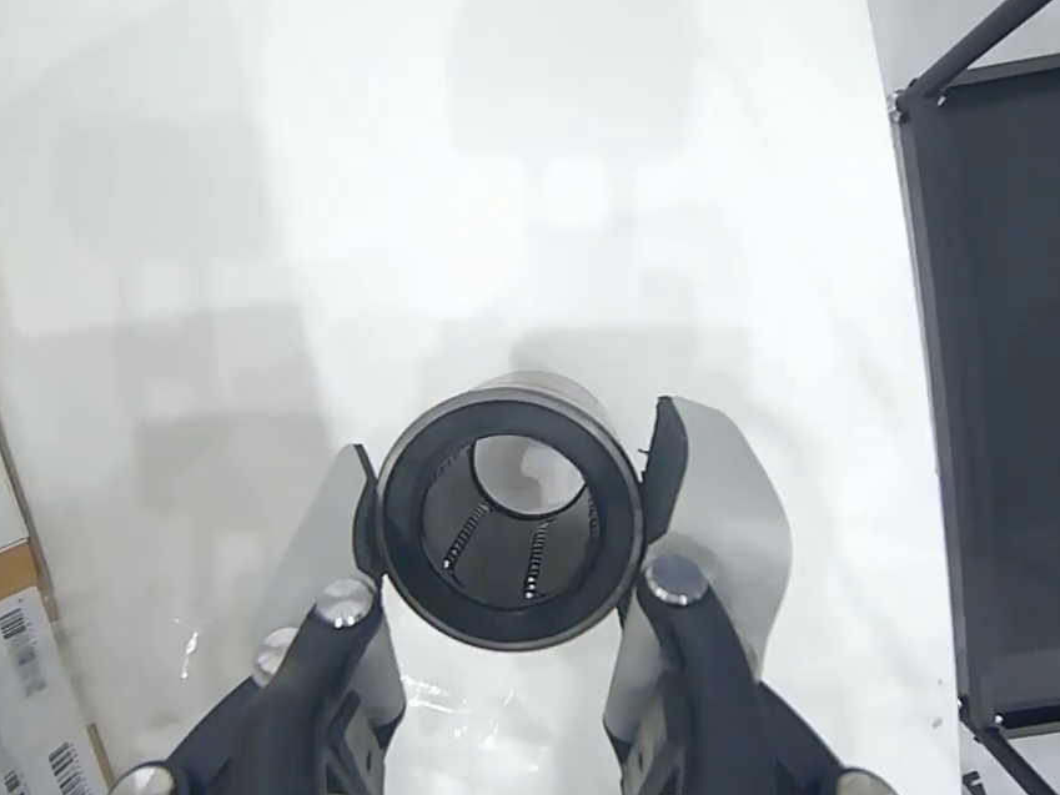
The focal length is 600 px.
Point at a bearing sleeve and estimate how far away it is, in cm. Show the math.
Location: (498, 578)
Edges: (450, 399), (570, 639)
Span in the image = sqrt((570 - 450)**2 + (639 - 399)**2) = 268 px
Real span ~ 5.1 cm
Depth = focal length * real span / span in the image = 600 * 5.1 / 268 = 11.4 cm
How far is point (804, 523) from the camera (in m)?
0.18
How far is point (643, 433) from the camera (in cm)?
18.5
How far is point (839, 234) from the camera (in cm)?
16.7
